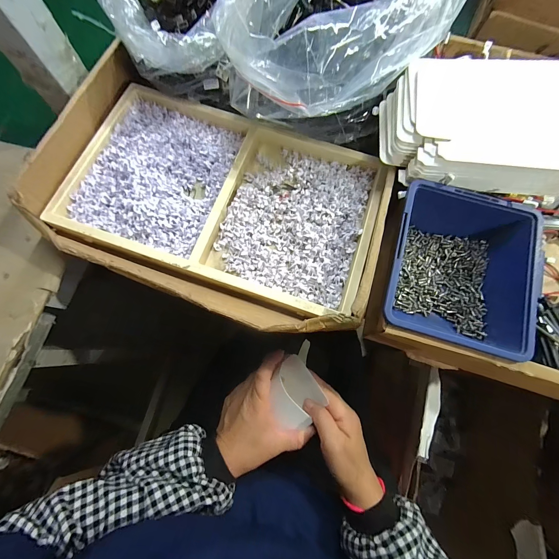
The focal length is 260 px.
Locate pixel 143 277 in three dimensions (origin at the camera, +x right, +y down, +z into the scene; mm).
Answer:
(-130, -3, 247)

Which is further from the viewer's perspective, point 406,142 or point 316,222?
point 316,222

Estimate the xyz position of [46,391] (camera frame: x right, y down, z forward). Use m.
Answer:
(-0.632, 0.303, 0.704)

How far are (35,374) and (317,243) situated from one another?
801 mm

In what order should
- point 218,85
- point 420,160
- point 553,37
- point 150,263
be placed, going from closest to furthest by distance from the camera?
point 420,160, point 150,263, point 218,85, point 553,37

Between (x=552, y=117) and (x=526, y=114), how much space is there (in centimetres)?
2.2

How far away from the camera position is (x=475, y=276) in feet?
0.88

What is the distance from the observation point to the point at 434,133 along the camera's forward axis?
9.01 inches

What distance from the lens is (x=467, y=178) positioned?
0.801 feet

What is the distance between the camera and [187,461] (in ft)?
0.87

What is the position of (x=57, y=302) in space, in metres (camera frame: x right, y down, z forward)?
(-0.263, 0.027, 0.305)

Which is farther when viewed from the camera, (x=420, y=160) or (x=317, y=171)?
(x=317, y=171)

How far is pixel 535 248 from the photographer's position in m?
0.23

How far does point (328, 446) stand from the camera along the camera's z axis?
0.28 meters

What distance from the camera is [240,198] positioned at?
0.954 ft

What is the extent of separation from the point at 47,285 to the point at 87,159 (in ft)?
0.47

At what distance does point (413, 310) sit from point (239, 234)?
19.3 cm

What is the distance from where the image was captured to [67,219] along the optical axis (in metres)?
0.26

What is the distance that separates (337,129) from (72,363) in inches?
20.89

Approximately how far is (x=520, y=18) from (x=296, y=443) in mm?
585

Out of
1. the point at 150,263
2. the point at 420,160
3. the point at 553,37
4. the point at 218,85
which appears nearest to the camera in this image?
the point at 420,160

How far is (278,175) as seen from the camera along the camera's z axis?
0.993 feet

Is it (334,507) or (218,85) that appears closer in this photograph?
(218,85)
